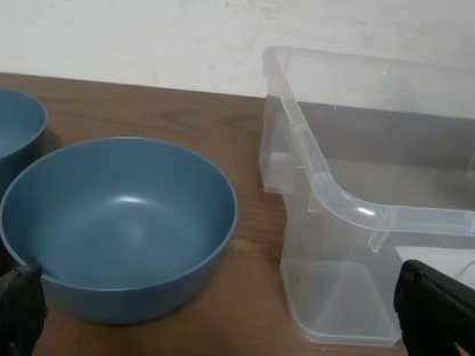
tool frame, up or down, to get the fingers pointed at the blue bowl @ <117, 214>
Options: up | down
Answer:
down
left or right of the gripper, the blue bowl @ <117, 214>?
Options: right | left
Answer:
left
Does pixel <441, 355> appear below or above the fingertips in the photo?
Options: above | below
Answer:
below
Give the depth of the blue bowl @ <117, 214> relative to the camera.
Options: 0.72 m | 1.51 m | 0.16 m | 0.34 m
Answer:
0.34 m
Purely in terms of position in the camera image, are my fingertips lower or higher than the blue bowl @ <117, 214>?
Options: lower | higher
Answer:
lower
